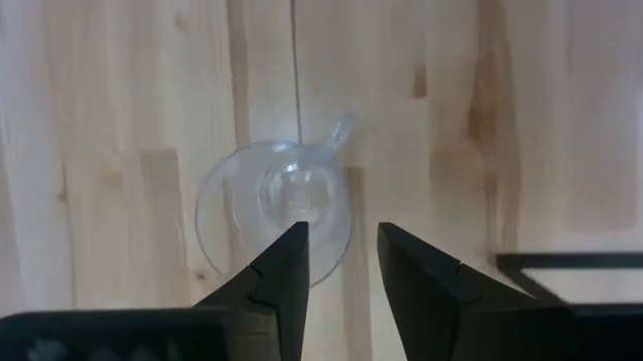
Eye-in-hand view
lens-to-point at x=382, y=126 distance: 22.4cm.
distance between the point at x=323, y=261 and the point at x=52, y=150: 21.5cm.
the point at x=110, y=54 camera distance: 23.1cm.
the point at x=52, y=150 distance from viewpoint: 24.0cm.
